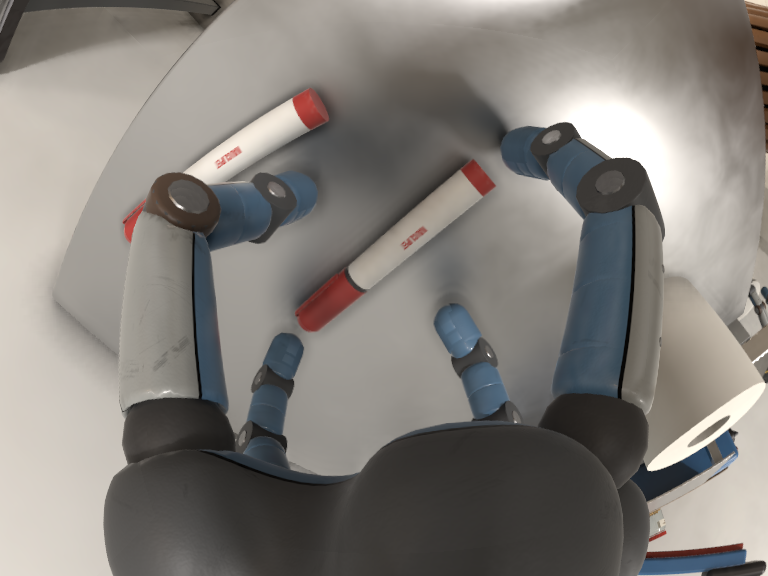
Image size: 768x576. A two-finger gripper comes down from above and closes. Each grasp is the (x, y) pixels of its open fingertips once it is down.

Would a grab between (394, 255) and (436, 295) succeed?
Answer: No

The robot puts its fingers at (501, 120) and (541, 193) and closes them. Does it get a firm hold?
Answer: No

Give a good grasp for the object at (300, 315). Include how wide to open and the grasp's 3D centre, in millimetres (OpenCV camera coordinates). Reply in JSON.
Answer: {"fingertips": [[356, 227], [406, 270]], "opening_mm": 38, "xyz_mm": [-1, -20, 179]}

